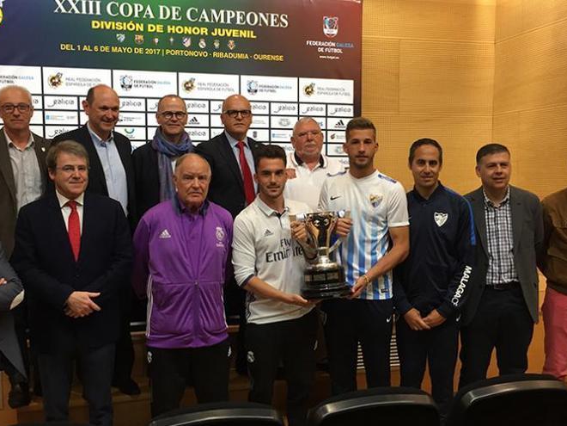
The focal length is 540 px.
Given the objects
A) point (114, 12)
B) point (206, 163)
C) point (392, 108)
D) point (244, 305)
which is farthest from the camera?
point (392, 108)

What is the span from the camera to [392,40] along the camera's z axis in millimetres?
5548

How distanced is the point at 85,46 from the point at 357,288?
3.17 m

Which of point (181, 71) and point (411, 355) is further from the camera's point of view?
point (181, 71)

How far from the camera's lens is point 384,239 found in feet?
8.96

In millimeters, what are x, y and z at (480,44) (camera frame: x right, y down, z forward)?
(2109, -1805, 5844)

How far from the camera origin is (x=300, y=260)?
2631 mm

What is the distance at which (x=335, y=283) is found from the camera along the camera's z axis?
8.08 ft

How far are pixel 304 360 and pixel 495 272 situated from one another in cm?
116

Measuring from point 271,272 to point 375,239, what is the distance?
56 centimetres

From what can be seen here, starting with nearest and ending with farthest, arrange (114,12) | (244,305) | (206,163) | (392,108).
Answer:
(206,163), (244,305), (114,12), (392,108)

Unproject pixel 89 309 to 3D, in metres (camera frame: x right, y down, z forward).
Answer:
(-0.85, 0.42, 2.33)

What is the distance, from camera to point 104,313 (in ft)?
7.97

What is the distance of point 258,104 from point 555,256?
2761 millimetres

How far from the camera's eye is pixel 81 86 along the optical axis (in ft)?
14.4

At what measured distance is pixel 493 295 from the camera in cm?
297

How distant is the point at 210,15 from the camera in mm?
4672

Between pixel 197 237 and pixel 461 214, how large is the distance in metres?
1.37

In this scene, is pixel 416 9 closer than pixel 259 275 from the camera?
No

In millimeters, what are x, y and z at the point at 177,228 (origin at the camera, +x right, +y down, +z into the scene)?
(-494, 72, 2479)

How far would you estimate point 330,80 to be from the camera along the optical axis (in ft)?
16.7

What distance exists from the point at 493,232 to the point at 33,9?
148 inches

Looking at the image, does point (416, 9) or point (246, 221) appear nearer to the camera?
point (246, 221)
